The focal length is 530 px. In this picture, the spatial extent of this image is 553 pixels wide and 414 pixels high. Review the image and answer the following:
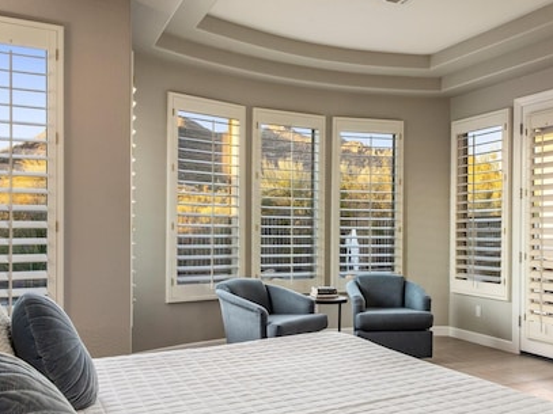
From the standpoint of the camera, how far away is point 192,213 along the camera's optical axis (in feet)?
17.4

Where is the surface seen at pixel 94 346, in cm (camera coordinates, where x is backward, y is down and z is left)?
(-353, 91, 117)

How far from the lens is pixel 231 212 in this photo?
5542 mm

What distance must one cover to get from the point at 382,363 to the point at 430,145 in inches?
171

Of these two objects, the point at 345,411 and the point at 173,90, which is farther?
the point at 173,90

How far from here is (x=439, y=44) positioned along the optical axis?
541 centimetres

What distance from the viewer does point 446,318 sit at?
6.22m

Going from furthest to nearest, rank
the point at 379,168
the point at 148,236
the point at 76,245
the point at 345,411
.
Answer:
the point at 379,168 → the point at 148,236 → the point at 76,245 → the point at 345,411

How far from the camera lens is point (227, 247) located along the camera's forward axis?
548 centimetres

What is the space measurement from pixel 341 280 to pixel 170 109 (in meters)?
2.61

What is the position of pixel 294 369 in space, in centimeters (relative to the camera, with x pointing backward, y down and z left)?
(-238, 75, -8)

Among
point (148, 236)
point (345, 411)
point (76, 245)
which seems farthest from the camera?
point (148, 236)

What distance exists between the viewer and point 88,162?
3.57 metres

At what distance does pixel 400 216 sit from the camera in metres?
6.18

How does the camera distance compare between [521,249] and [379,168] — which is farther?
[379,168]

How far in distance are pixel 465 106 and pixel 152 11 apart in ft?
12.3

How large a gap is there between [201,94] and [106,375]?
366cm

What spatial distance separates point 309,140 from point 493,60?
2.14m

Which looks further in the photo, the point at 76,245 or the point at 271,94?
the point at 271,94

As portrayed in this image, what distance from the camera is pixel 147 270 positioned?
5.15 meters

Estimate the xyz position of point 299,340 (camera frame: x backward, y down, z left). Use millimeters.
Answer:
(-3018, 771, -136)

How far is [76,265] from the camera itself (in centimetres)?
350

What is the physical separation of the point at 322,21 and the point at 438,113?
2.16 metres
